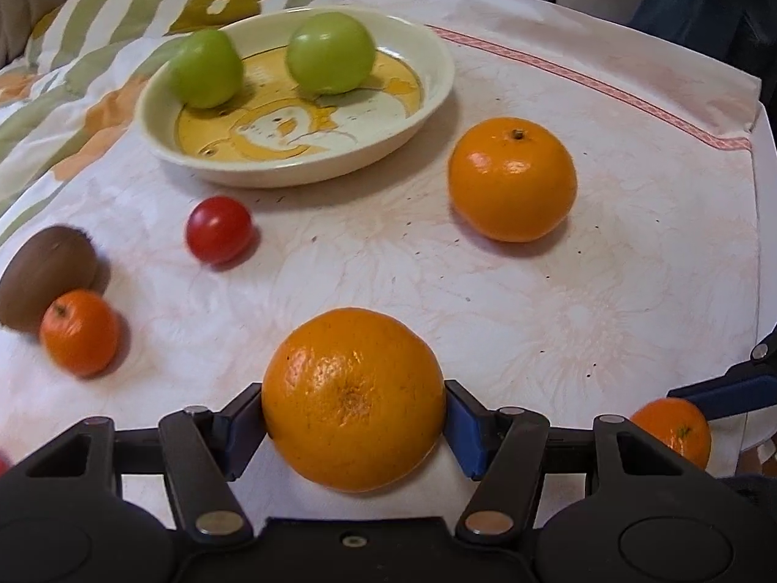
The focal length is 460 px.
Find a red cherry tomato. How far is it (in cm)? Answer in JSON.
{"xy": [221, 227], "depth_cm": 19.9}
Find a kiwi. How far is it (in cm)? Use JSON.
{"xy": [54, 263], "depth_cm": 18.5}
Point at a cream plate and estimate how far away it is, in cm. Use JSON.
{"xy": [271, 136], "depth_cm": 25.7}
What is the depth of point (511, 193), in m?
0.18
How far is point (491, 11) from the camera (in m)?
0.33
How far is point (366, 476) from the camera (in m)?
0.13
